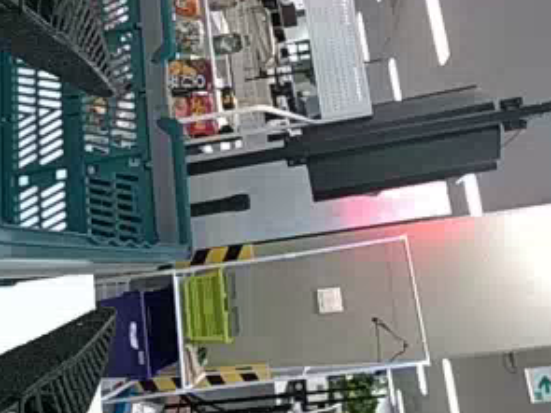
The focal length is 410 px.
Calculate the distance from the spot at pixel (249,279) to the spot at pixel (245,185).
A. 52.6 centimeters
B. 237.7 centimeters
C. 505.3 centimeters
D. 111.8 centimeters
A
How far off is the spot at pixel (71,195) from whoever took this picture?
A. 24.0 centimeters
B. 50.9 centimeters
B
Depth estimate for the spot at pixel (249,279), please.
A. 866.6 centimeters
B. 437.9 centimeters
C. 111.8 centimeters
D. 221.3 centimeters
D
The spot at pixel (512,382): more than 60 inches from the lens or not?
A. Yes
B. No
A
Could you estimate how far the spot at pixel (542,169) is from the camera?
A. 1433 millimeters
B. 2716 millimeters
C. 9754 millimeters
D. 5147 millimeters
B
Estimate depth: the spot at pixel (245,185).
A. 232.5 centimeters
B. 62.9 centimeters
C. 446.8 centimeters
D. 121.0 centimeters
A
